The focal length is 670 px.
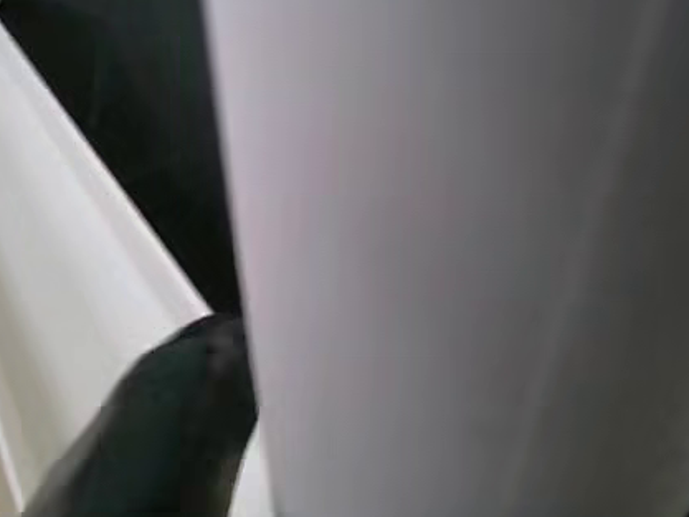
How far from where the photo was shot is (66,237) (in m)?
0.22

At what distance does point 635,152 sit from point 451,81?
13 millimetres

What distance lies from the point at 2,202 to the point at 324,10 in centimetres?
23.1

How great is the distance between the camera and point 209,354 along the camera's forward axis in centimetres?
7.2

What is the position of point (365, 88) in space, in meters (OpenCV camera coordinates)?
(0.001, -0.011, 0.044)

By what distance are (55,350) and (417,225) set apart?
163mm

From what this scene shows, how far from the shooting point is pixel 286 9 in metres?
0.04

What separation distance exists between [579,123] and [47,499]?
0.05 m

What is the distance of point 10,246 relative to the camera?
22.1 centimetres

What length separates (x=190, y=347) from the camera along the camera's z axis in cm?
7.3

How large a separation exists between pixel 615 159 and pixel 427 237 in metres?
0.01

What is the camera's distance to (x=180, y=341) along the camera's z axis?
0.07m

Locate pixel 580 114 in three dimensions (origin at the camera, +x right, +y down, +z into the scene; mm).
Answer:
(15, -9, 43)

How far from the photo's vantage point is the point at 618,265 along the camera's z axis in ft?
0.15

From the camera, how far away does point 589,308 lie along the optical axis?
4.9cm

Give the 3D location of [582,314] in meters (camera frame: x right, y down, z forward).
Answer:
(0.017, 0.004, 0.049)

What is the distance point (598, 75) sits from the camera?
0.136ft
